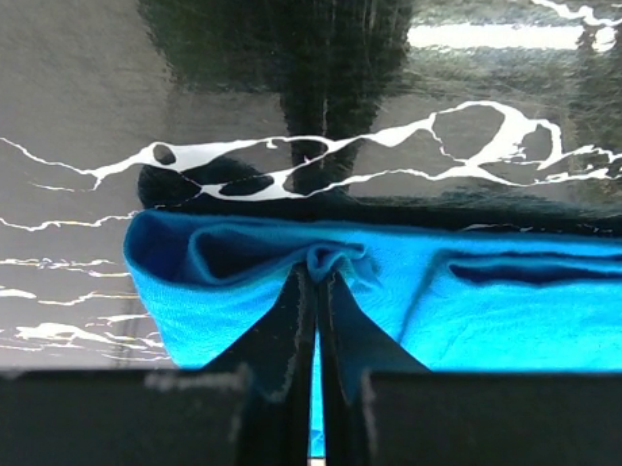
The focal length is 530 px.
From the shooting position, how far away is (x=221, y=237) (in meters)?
0.13

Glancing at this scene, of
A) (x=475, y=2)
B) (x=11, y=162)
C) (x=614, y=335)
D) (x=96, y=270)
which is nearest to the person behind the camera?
(x=475, y=2)

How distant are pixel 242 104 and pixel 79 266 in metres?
0.10

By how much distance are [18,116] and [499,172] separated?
0.10 meters

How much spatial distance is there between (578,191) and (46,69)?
0.11 metres

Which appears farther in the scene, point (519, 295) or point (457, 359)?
point (457, 359)

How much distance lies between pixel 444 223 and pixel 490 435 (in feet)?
0.34

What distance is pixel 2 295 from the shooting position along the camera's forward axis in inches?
7.81

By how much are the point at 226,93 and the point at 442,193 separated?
0.180ft

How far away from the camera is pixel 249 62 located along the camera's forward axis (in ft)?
0.28

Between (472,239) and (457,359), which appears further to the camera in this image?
(457,359)

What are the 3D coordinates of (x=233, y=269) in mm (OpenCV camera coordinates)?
(-21, 10, 146)

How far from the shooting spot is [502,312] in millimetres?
173

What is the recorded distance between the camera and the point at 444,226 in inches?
5.29

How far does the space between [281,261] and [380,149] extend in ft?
0.15

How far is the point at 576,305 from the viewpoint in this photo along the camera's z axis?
164mm

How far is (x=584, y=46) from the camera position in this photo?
79mm

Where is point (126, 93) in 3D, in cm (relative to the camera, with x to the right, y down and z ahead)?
(-3.3, -2.5, 9.5)

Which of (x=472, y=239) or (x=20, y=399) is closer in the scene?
(x=20, y=399)

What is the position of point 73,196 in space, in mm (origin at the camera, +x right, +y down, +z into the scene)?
(-58, -9, 129)

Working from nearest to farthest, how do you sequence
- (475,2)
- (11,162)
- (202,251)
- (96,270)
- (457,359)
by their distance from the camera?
(475,2), (11,162), (202,251), (96,270), (457,359)

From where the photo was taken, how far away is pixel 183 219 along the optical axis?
0.425 ft

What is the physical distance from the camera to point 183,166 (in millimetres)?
115
